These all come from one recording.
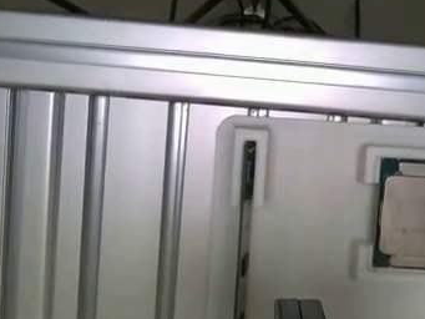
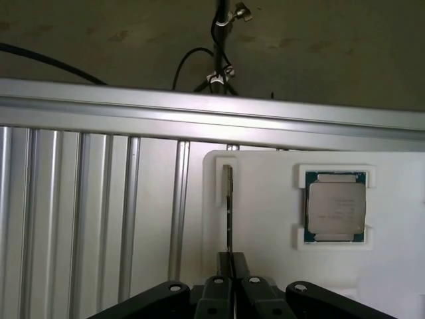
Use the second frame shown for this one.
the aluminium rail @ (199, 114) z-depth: 211 mm
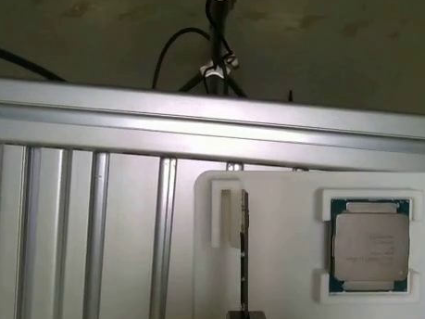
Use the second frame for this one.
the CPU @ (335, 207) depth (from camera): 191 mm
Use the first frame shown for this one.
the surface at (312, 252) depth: 240 mm
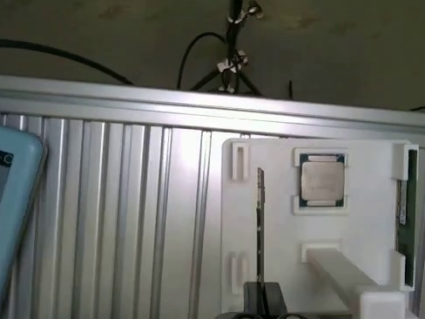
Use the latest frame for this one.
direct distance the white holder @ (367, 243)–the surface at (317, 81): 948 mm
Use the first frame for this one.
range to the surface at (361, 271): 232 mm
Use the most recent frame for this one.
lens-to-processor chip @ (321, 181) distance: 329 mm
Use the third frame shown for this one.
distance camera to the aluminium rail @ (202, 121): 221 mm
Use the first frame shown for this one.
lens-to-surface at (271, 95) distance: 241 mm
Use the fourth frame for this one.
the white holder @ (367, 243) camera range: 341 mm
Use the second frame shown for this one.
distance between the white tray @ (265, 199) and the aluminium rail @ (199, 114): 86 mm
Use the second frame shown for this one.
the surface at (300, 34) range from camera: 1062 mm
